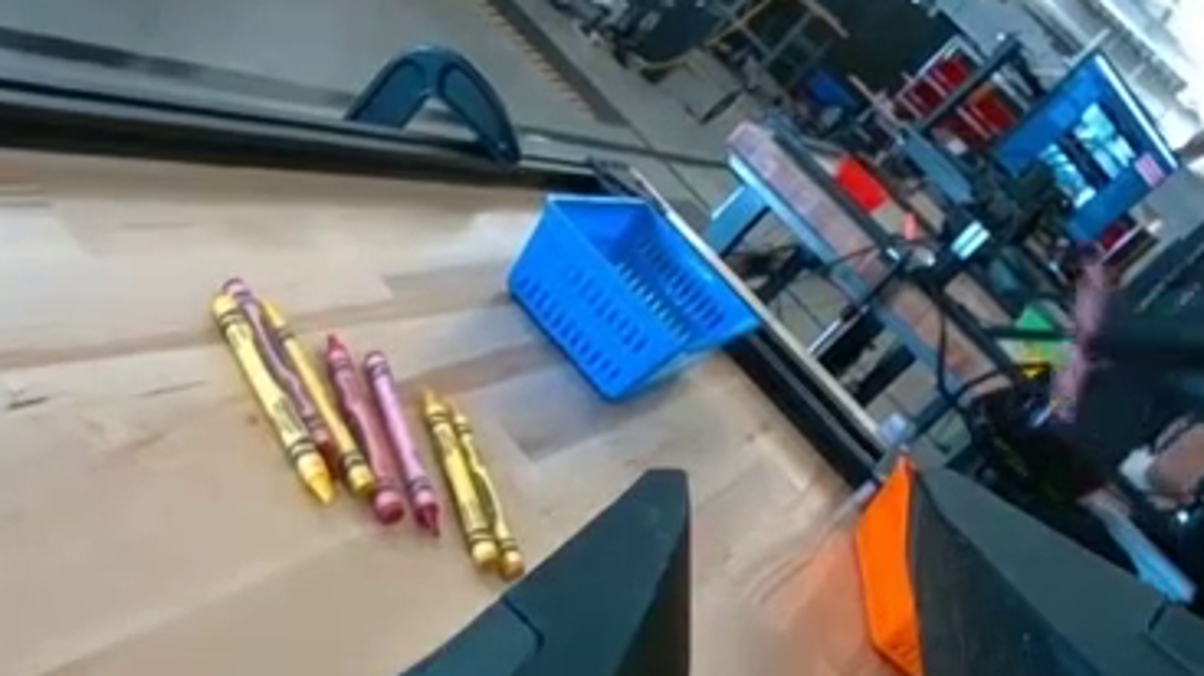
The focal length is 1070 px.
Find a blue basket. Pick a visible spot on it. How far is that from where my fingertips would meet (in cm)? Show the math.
Where the fingertips would meet: at (814, 527), depth ≈ 11.0 cm
Blue basket: at (618, 287), depth ≈ 54.7 cm
Forward = object depth − fingertip depth = 54.7 − 11.0 = 43.7 cm
Right of the fingertips ≈ -6.0 cm
Down from the fingertips ≈ -4.7 cm
Total distance = √(forward² + right² + down²) = √(43.7² + (-6.0)² + (-4.7)²) = 44.4 cm
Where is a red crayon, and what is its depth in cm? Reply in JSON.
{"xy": [355, 401], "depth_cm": 39.5}
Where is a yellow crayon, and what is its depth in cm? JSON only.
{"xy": [231, 316], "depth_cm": 37.8}
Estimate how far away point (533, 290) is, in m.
0.563
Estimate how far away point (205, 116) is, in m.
0.447
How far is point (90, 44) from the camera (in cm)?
213.4
